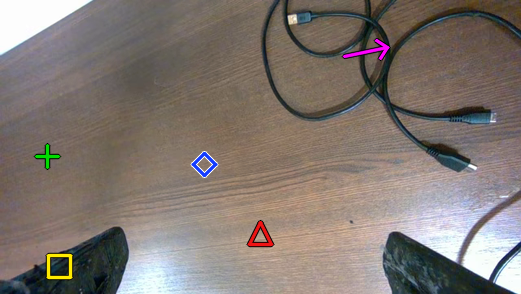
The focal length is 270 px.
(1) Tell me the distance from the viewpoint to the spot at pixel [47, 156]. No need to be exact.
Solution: It's roughly 0.55 metres from the lens.
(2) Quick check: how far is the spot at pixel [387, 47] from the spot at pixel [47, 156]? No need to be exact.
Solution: Close to 0.66 metres.
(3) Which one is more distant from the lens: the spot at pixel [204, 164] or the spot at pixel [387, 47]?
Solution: Probably the spot at pixel [204, 164].
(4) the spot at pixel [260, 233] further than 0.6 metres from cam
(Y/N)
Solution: N
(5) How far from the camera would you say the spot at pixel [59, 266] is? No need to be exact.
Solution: The depth is 0.06 metres.
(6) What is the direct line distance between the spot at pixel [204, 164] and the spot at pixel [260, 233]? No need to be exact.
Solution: I get 0.14 metres.
